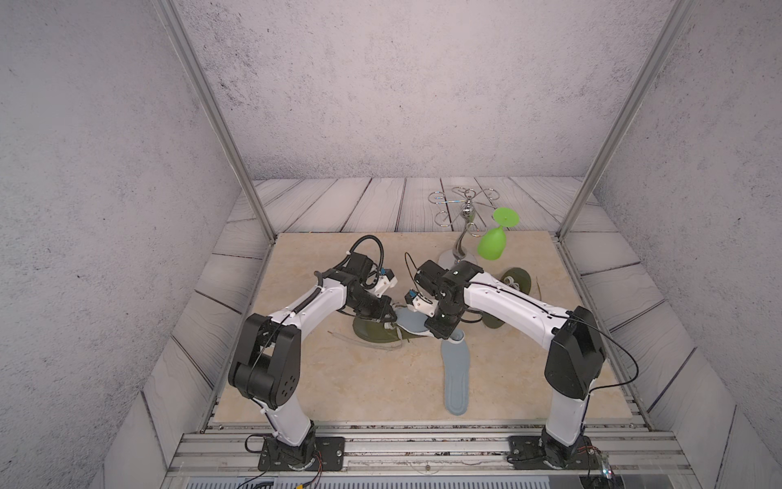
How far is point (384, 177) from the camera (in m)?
1.08
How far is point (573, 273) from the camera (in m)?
1.15
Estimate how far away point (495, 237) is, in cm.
95.2
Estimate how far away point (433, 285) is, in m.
0.68
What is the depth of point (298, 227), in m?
1.25
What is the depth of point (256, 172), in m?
1.06
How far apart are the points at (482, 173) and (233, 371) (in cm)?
93.6
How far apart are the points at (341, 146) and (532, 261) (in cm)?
79.7
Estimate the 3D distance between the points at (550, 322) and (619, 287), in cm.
63.4
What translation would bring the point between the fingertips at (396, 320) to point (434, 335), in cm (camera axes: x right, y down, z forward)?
10.1, 2.8, -5.4
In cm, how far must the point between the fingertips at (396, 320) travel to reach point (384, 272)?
14.4
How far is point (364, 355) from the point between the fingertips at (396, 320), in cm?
15.5
